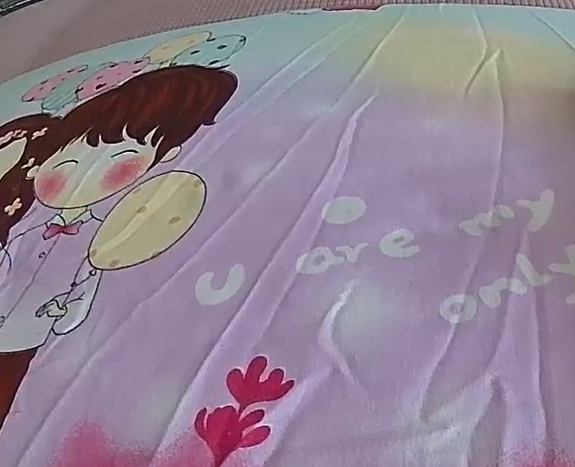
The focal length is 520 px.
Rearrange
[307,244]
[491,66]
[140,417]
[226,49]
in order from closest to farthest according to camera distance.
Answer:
1. [140,417]
2. [307,244]
3. [491,66]
4. [226,49]

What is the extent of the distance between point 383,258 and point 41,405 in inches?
5.90

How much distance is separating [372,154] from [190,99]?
14.0 centimetres

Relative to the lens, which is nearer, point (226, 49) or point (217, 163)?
point (217, 163)

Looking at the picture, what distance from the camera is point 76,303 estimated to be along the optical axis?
0.224 m

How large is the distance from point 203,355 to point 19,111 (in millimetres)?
344

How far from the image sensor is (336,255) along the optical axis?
206 mm

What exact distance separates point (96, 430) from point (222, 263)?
0.085m

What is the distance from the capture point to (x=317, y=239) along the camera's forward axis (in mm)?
214

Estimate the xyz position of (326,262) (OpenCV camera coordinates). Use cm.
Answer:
(1.5, 1.1, 20.3)

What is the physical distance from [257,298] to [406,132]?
0.377 ft

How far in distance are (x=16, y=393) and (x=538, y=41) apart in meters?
0.354

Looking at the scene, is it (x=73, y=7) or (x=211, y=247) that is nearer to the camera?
(x=211, y=247)

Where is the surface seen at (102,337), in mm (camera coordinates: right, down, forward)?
(-78, 40, 204)

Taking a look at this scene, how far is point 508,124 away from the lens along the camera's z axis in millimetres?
241

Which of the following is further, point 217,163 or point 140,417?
point 217,163

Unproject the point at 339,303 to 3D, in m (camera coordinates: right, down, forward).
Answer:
(0.019, 0.025, 0.188)

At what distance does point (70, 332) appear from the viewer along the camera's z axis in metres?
0.211

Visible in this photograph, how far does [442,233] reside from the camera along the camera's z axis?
7.88 inches

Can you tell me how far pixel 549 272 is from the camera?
174 mm

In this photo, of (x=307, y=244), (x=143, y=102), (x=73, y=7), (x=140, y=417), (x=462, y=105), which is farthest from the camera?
(x=73, y=7)

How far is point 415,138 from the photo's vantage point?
0.247m

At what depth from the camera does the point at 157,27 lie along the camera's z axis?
51.6cm
